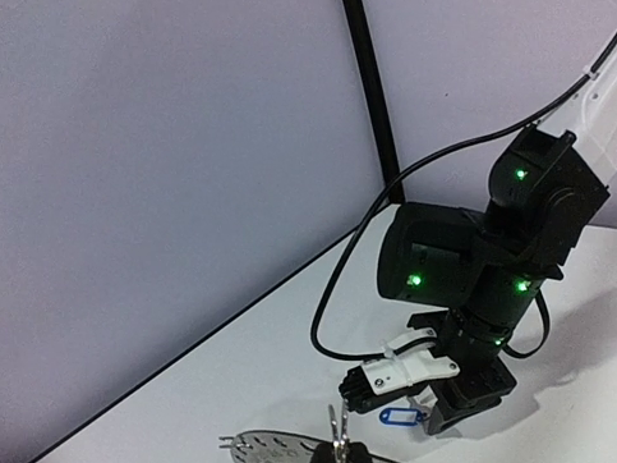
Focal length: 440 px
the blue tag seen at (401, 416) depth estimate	44 cm
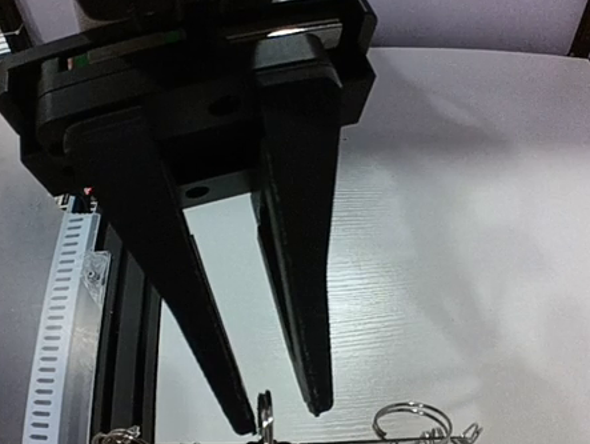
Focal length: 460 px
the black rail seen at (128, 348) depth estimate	39 cm
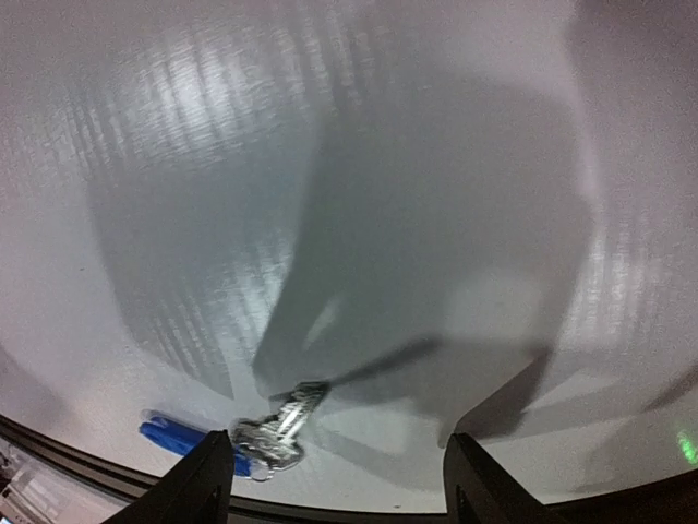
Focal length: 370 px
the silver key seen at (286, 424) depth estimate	11 cm
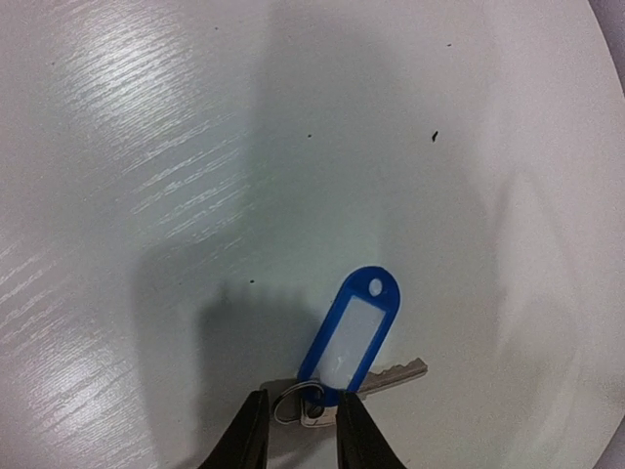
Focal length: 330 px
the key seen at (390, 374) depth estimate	11 cm
